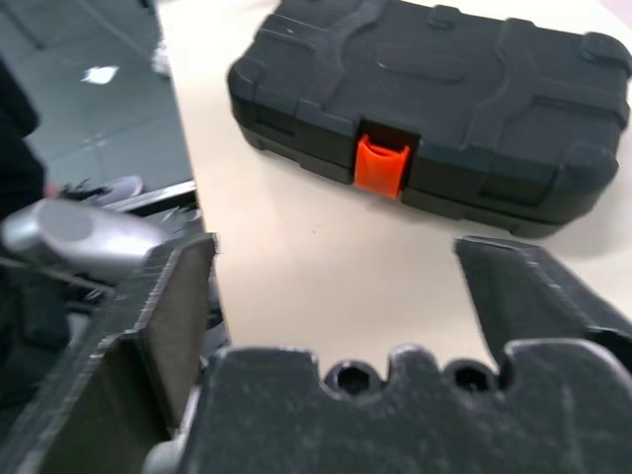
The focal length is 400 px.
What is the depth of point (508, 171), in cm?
20.8
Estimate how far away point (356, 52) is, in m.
0.26
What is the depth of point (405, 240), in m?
0.25
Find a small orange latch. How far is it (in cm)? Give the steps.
Location: (380, 165)
Endpoints: (356, 159), (402, 172)
Apparent span = √((402 − 356)² + (172 − 159)²) = 48 px
Real span ≈ 2.8 cm
Depth = focal length × real span ÷ apparent span = 400 × 2.8 ÷ 48 = 23.3 cm
